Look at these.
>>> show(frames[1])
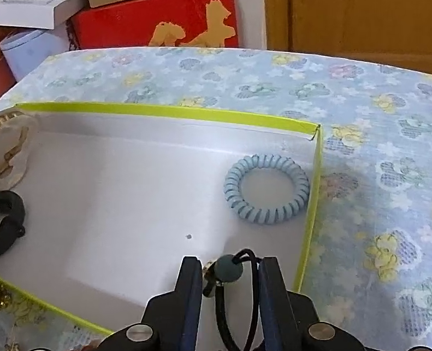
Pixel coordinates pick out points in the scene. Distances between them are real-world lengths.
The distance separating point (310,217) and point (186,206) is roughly 81 millimeters.
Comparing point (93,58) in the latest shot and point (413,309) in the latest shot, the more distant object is point (93,58) in the latest shot.
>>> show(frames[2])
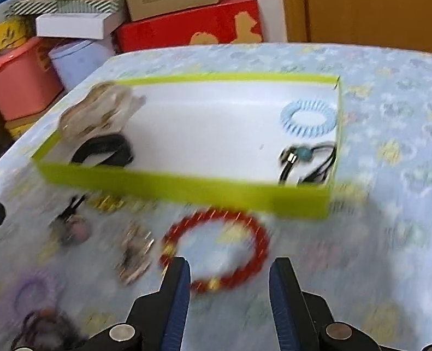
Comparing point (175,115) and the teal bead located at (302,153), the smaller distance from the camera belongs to the teal bead located at (302,153).
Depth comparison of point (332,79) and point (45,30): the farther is point (45,30).
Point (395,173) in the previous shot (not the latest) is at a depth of 208 millimeters.
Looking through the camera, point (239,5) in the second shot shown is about 805 millimeters away.
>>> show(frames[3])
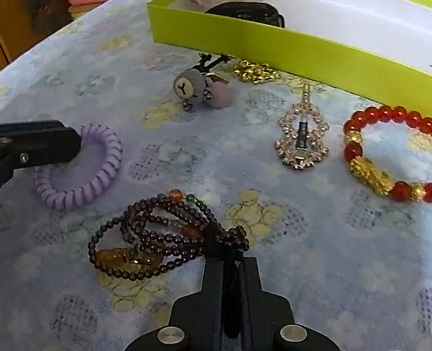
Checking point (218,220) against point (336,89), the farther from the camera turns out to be point (336,89).
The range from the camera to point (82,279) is 132 millimeters.
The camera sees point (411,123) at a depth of 172 millimeters.
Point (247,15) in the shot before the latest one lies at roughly 825 millimeters from the camera.
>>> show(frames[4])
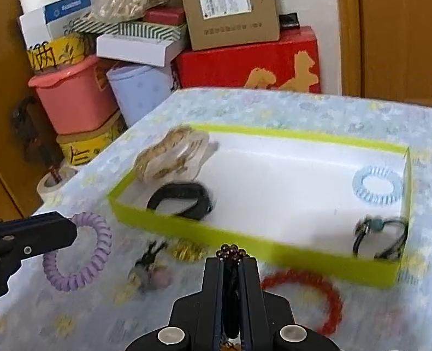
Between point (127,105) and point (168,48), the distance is 209 millimeters.
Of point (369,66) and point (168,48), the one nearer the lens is point (168,48).
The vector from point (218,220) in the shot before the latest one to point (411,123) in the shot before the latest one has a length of 127 millimeters.
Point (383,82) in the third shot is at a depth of 175 millimeters.
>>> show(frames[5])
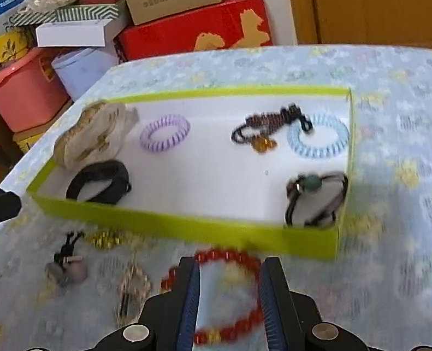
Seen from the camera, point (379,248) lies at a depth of 191 millimeters.
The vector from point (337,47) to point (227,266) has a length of 327 millimeters.
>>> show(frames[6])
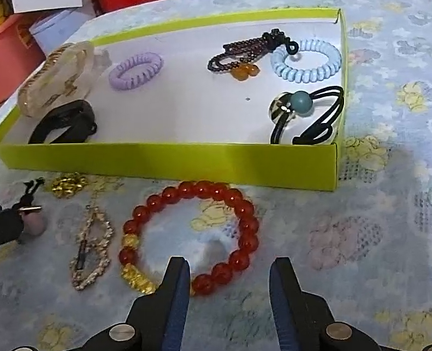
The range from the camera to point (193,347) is 131 millimeters.
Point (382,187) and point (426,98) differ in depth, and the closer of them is point (382,187).
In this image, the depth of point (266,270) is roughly 145 millimeters.
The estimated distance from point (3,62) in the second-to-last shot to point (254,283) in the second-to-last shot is 923 millimeters.
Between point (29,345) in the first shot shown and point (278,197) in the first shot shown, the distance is 172 millimeters.
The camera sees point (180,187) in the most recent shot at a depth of 185 millimeters.
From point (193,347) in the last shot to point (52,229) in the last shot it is 124 millimeters.
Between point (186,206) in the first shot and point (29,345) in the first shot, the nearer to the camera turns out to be point (29,345) in the first shot.
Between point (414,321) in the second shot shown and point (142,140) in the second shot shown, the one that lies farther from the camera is point (142,140) in the second shot shown.
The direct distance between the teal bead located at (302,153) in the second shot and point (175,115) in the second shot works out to 160 millimeters.
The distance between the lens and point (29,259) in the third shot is 139 millimeters.
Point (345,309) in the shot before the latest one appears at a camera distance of 170 millimeters.
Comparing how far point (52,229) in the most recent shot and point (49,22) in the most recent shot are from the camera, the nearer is point (52,229) in the most recent shot.
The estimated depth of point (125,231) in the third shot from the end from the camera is 333 millimeters.
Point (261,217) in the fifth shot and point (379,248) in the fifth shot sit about 84 millimeters from each other.
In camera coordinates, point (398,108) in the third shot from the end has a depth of 422 millimeters.
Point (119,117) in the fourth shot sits 1016 millimeters from the camera.
